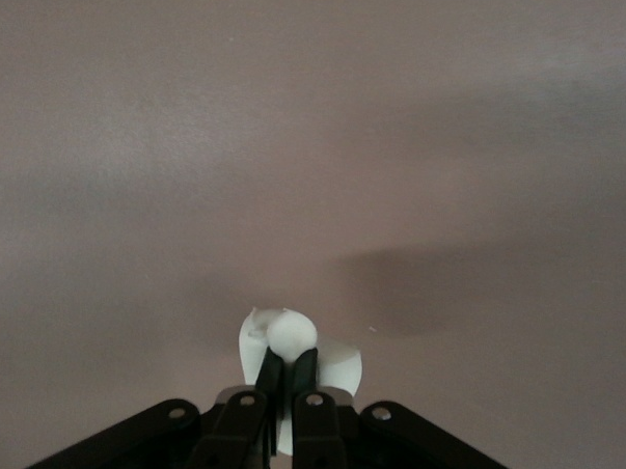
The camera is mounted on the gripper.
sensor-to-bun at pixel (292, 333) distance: 15.3 centimetres
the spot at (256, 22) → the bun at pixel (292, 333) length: 16.7 centimetres
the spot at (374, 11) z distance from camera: 21.1 centimetres
